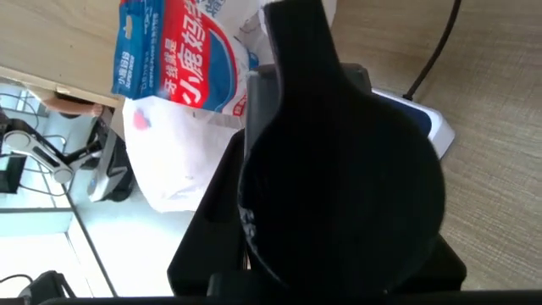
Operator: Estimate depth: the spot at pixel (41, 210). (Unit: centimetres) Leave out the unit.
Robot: 234.9
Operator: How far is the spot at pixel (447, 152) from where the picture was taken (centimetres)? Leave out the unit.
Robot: 21.0
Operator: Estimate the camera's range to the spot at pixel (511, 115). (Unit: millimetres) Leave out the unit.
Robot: 192
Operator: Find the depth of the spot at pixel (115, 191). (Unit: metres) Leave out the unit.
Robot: 1.770
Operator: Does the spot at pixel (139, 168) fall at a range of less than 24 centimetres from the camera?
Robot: No.
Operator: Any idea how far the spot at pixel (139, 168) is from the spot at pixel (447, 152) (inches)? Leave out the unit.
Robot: 12.7
